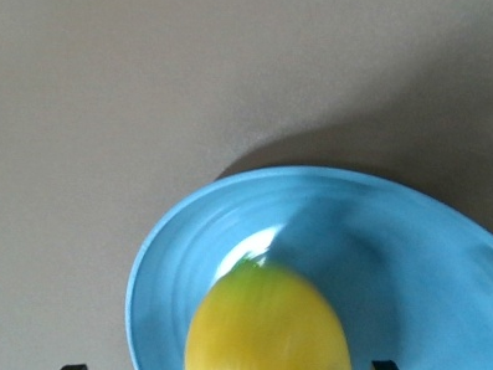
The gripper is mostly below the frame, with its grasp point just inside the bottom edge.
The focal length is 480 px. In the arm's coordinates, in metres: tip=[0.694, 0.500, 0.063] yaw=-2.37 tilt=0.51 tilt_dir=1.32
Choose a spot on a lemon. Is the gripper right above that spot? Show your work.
Lemon: pixel (267, 369)
Where the gripper would land: (232, 369)
Offset right in the image ≈ 0.012 m
Offset up in the image ≈ 0.002 m
Image right, in the arm's axes = (cos(yaw), sin(yaw)) = (cos(-2.37), sin(-2.37)) = (-0.717, -0.697)
Image up, in the arm's axes = (-sin(yaw), cos(yaw)) = (0.697, -0.717)
Move = offset right * image right + offset up * image up = 0.012 * (-0.717, -0.697) + 0.002 * (0.697, -0.717) = (-0.007, -0.010) m
Target = tip + move = (0.694, 0.500) + (-0.007, -0.010) = (0.687, 0.490) m
Length of the move = sqrt((-0.007)^2 + (-0.010)^2) = 0.012 m
Lined up (within 0.02 m)? 0.012 < 0.02, so yes
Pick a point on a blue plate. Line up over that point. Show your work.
Blue plate: pixel (427, 292)
Where the gripper would land: (232, 369)
Offset right in the image ≈ 0.056 m
Offset up in the image ≈ 0.011 m
Image right, in the arm's axes = (cos(yaw), sin(yaw)) = (cos(-2.37), sin(-2.37)) = (-0.717, -0.697)
Image up, in the arm's axes = (-sin(yaw), cos(yaw)) = (0.697, -0.717)
Move = offset right * image right + offset up * image up = 0.056 * (-0.717, -0.697) + 0.011 * (0.697, -0.717) = (-0.032, -0.047) m
Target = tip + move = (0.694, 0.500) + (-0.032, -0.047) = (0.662, 0.453) m
Length of the move = sqrt((-0.032)^2 + (-0.047)^2) = 0.057 m
Lined up before the move (within 0.02 m)? 0.057 >= 0.02, so no
